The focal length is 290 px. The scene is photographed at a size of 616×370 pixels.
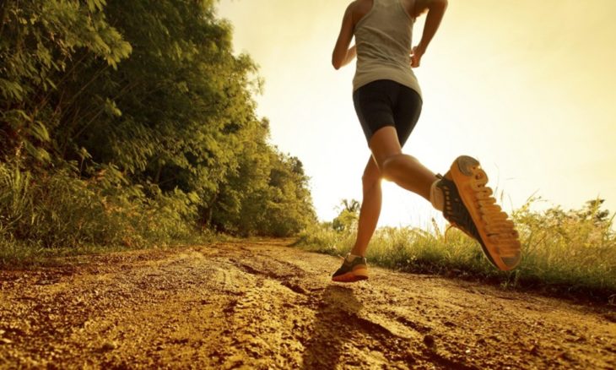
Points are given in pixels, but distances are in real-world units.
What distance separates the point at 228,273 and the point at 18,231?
97.0 inches

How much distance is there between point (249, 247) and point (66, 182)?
9.53 ft

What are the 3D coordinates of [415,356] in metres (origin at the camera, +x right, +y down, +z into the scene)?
(0.32, 0.51, 0.85)

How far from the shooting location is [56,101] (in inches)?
190

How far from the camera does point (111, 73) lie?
17.6 feet

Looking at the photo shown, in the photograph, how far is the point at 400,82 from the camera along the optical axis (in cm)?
176

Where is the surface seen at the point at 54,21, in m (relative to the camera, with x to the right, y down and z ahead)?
(-2.63, -1.70, 2.98)

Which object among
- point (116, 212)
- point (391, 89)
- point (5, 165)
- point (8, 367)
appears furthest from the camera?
point (116, 212)

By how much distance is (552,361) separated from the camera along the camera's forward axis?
82 centimetres

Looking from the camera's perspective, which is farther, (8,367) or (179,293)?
(179,293)

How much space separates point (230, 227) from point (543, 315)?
1253cm

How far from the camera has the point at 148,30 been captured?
4855mm

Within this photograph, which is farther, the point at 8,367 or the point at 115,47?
the point at 115,47

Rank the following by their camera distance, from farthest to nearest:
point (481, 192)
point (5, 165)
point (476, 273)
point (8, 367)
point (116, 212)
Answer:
1. point (116, 212)
2. point (5, 165)
3. point (476, 273)
4. point (481, 192)
5. point (8, 367)

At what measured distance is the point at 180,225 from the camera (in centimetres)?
628

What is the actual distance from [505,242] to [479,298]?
697mm

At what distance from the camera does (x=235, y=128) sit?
10.4 meters

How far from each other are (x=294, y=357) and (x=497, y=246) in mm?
899

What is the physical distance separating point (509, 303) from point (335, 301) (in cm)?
100

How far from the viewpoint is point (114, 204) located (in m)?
4.16

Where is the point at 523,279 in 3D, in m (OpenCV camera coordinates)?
(1.67, 0.73, 2.22)

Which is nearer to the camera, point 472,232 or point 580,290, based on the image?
point 472,232

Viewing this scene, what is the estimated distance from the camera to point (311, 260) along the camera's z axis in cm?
321
